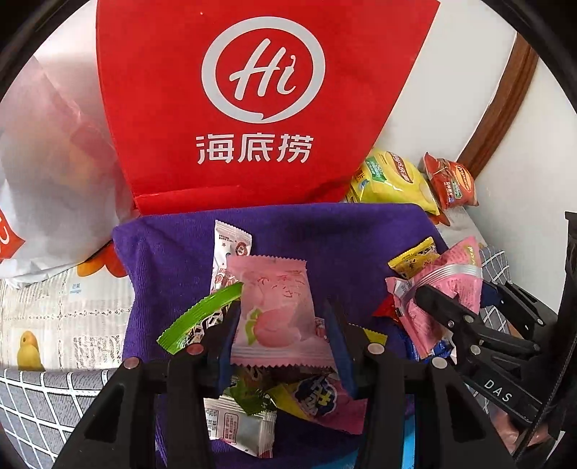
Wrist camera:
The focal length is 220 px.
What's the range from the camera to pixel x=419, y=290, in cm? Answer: 13.6
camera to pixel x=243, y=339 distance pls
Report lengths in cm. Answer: 10.0
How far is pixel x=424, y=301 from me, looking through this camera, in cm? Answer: 13.1
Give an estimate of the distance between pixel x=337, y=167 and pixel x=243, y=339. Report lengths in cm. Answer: 17.2
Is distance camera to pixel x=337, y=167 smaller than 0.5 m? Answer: Yep
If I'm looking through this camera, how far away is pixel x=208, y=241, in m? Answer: 0.178
